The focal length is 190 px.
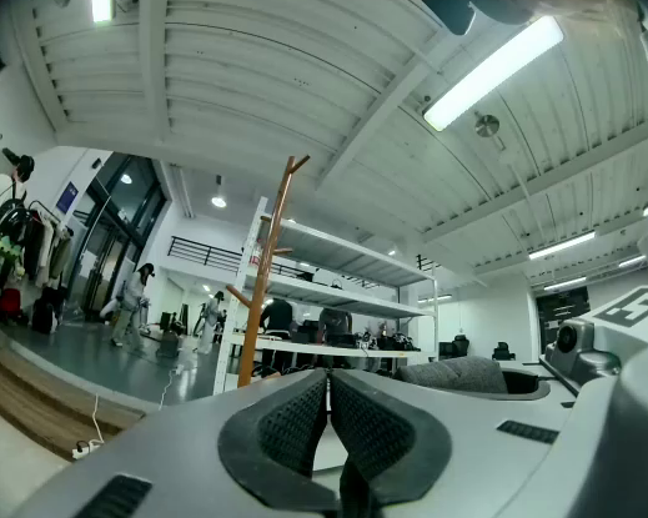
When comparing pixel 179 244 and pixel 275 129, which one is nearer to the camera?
pixel 275 129

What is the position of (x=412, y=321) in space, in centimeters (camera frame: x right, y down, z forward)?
(112.9, 77.8, 217.3)

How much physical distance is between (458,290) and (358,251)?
5.224 meters

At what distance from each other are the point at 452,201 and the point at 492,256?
2207 millimetres

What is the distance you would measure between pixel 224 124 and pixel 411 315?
109.04 inches

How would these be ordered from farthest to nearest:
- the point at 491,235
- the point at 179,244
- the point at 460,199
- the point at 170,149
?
the point at 179,244 → the point at 491,235 → the point at 460,199 → the point at 170,149

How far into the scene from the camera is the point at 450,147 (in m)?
1.575

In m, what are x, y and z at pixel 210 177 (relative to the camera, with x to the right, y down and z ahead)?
(-3.137, -2.317, 4.696)

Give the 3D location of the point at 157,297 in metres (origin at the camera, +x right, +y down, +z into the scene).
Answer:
(-5.562, 1.151, 5.062)

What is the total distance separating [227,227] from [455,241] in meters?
6.831

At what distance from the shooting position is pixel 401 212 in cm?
262.6

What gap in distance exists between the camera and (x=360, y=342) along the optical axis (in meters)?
1.388

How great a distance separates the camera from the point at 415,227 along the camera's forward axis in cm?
289.9

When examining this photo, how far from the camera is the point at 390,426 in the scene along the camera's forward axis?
52 mm

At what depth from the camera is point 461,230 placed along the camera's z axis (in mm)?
2507

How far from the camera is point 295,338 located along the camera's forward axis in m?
1.162

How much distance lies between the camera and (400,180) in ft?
6.890

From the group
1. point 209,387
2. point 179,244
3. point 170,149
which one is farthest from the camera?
point 179,244

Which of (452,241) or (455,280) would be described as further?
(455,280)

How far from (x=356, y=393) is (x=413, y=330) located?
2.492m

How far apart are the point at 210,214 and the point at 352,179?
6064 mm

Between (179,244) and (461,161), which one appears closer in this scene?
(461,161)

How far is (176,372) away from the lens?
1.848m
